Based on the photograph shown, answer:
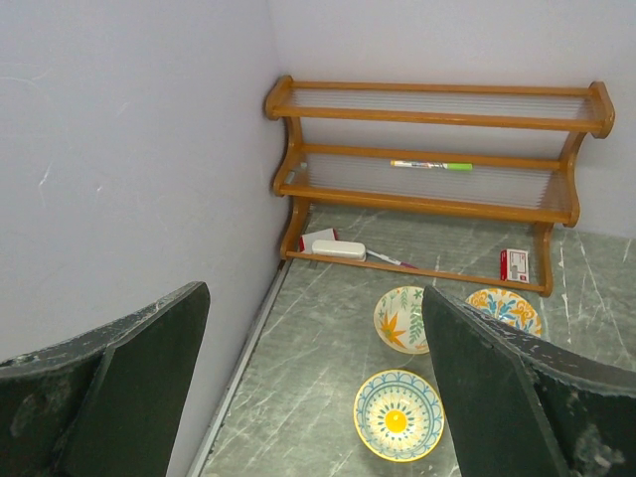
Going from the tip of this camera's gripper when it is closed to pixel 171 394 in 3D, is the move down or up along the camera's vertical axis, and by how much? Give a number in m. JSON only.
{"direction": "down", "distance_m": 0.026}

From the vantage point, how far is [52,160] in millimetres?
307

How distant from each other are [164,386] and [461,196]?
2.456 ft

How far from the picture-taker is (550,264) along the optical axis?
27.06 inches

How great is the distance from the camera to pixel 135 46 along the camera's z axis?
368mm

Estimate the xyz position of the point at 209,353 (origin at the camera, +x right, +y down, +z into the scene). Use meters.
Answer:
(-0.165, 0.171, 0.593)

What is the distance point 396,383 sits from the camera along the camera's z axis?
579 millimetres

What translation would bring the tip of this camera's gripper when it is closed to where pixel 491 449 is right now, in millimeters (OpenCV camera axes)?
(38, 29, -62)

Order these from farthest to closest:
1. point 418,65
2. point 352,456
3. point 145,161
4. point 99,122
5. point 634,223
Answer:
point 634,223
point 418,65
point 352,456
point 145,161
point 99,122

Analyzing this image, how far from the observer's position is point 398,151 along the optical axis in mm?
735

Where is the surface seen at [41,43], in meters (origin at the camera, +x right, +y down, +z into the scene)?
(-0.205, -0.147, 0.285)

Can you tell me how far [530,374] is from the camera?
0.072 metres

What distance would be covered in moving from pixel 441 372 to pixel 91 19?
1.240ft

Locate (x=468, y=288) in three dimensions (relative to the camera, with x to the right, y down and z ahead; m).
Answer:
(0.276, 0.086, 0.705)

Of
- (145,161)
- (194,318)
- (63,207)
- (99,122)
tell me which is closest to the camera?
(194,318)

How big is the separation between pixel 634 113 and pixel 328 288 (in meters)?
0.561

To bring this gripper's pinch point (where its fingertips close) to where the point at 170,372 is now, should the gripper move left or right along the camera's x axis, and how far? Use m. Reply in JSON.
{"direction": "left", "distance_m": 0.044}

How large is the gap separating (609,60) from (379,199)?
14.76 inches

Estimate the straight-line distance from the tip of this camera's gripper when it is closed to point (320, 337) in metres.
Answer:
0.554

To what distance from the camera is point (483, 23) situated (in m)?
0.546

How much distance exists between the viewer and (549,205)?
2.241 ft

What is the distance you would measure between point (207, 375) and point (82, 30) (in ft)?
1.548

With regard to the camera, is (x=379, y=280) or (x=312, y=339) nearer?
(x=312, y=339)

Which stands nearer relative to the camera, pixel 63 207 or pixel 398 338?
pixel 63 207

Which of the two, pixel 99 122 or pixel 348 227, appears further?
pixel 348 227

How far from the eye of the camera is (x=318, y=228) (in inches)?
33.19

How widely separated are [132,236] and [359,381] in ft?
1.358
